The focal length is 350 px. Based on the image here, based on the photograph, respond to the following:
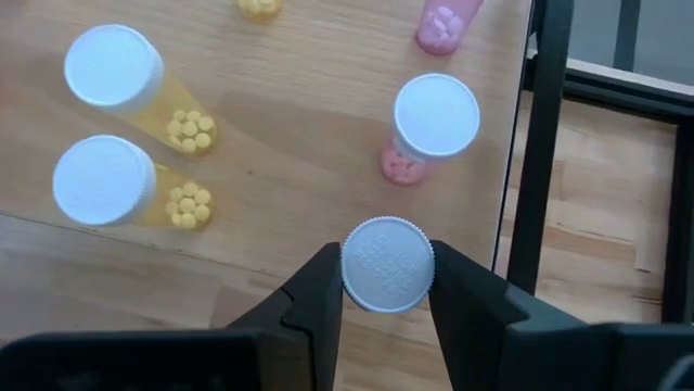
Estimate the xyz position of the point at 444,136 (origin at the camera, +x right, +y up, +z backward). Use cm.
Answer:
(2.7, 1.8, -10.5)

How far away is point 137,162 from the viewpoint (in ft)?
0.338

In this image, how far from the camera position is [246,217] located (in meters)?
0.162

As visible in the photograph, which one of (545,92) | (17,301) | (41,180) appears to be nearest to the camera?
(545,92)

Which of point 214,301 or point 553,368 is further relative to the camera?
point 214,301

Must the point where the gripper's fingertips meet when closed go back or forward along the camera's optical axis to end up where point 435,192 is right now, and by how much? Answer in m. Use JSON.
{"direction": "forward", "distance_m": 0.057}

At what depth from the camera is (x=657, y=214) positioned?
32.0cm

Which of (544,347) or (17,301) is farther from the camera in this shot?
(17,301)

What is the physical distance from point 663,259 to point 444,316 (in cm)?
34.6

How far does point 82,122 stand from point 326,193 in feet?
0.401

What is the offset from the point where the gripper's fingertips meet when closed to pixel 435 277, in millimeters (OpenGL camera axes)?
(11, -3, 18)

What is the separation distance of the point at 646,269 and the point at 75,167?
0.411 metres

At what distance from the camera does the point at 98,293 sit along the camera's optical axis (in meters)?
0.293

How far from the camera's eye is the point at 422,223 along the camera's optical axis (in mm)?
164

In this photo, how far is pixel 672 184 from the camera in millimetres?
324

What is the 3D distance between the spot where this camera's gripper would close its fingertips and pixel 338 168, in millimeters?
68

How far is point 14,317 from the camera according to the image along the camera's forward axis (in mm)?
288

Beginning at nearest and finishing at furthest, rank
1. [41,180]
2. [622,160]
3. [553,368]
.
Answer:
[553,368] < [41,180] < [622,160]

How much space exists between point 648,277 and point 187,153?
385mm

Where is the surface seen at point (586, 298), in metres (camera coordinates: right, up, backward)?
(0.206, -0.091, -0.308)

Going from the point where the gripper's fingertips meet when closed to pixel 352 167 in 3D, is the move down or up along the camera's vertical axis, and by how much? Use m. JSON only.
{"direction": "up", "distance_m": 0.032}

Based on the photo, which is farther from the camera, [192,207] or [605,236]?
[605,236]

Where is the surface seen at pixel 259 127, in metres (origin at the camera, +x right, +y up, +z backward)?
(-0.045, 0.033, -0.169)

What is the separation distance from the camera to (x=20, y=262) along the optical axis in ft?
0.968

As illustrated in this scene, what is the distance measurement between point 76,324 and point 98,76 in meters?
0.280

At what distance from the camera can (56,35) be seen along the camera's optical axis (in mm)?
173

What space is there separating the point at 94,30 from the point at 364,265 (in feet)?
0.357
